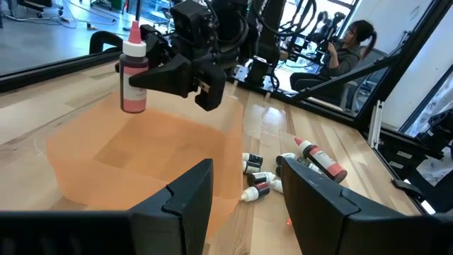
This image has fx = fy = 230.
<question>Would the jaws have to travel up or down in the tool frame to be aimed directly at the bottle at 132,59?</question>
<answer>Up</answer>
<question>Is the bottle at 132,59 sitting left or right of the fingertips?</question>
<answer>Left</answer>
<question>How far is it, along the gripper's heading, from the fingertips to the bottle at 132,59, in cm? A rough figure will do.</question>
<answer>20 cm</answer>
